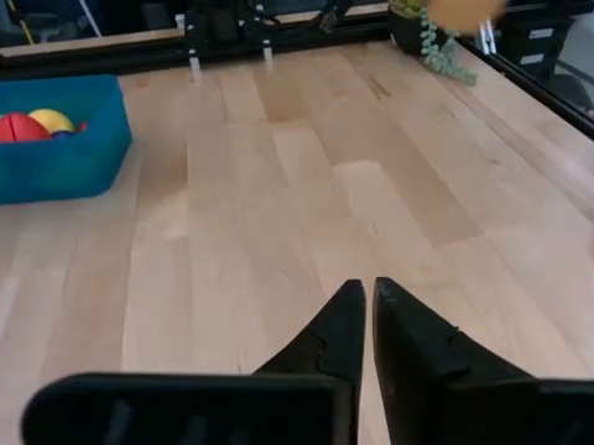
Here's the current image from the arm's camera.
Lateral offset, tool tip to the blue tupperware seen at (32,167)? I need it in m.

Left by 0.268 m.

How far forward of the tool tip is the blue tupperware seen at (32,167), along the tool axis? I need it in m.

0.240 m.

